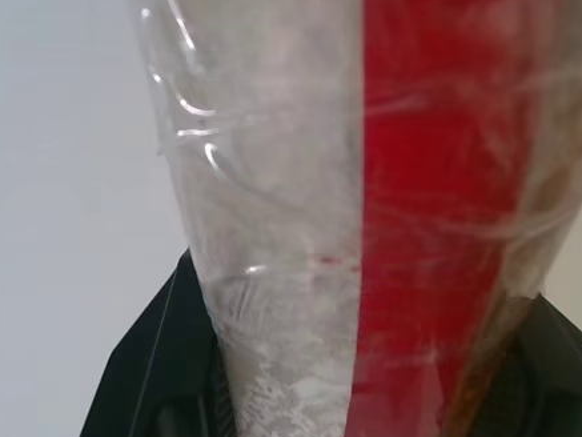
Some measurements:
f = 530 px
distance the spot at pixel (338,435) and the spot at pixel (275,365)
In centimetres, please. Digits only.
1.4
Find the distance between the spot at pixel (275,365) and the camera. In centimetres, please. Digits only.
7.0
I want to know how far the spot at pixel (203,281) is from the camera. In centimetres, please. Digits only.
7.1
Give me the depth of the spot at pixel (212,336). In centimetres, please. Digits only.
6.8
Say the depth of the spot at pixel (338,435). In centimetres, please. Digits only.
7.3
Compute the depth of the spot at pixel (212,367) in camera coordinates. In centimetres, please. Digits only.
6.5
